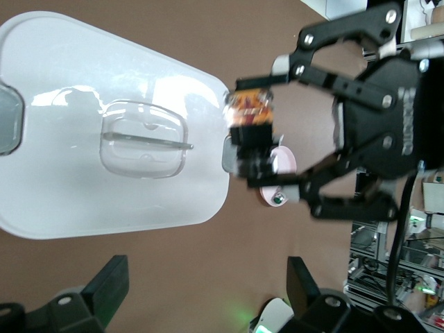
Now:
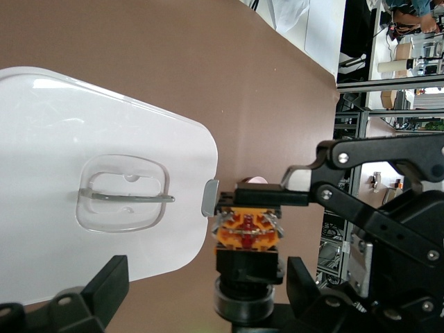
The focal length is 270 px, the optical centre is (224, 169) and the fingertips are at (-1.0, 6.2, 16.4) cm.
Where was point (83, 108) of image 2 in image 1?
[100, 53]
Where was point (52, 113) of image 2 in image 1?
[71, 56]
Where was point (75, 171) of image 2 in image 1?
[97, 114]
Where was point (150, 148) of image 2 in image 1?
[166, 97]
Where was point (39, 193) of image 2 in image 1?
[64, 132]
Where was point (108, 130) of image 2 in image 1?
[125, 77]
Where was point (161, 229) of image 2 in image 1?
[182, 179]
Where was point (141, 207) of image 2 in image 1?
[162, 155]
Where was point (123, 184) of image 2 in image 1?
[142, 131]
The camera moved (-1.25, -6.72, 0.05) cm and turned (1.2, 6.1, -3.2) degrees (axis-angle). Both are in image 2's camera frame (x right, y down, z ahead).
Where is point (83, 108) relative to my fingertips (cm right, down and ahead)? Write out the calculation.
Match in image 1: (100, 53)
Lens distortion: small
Corrected for the turn = (100, 53) rotated by (-1.2, -6.1, 3.2) degrees = (72, 46)
Shift in y = 46 - 108 = -62 px
Pixels from centre = 46 - 169 = -123 px
Depth = (focal length * move down - pixels from centre * move ahead) / shift = (270 * (-6.72) - (-123) * 0.05) / (-62) = (-1814.4 - (-6.15)) / (-62) = -1808.25 / (-62) = 29.2 cm
Right of the camera: about -15.4 cm
Down from the camera: about -6.6 cm
From the fingertips = (right, down, depth) - fingertips = (-15.4, -6.6, 29.2) - (-1.0, 6.2, 16.4) = (-14.4, -12.8, 12.8) cm
Between the fingers? no
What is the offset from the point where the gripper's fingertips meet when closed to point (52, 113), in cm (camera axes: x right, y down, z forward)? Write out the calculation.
Match in image 1: (71, 56)
Lens distortion: small
Corrected for the turn = (71, 56) rotated by (-1.2, -6.1, 3.2) degrees = (39, 45)
Shift in y = 45 - 113 = -68 px
Pixels from centre = 45 - 169 = -124 px
Depth = (focal length * move down - pixels from centre * move ahead) / shift = (270 * (-6.72) - (-124) * 0.05) / (-68) = (-1814.4 - (-6.2)) / (-68) = -1808.2 / (-68) = 26.6 cm
Right of the camera: about -17.2 cm
Down from the camera: about -5.6 cm
From the fingertips = (right, down, depth) - fingertips = (-17.2, -5.6, 26.6) - (-1.0, 6.2, 16.4) = (-16.2, -11.8, 10.2) cm
Between the fingers? no
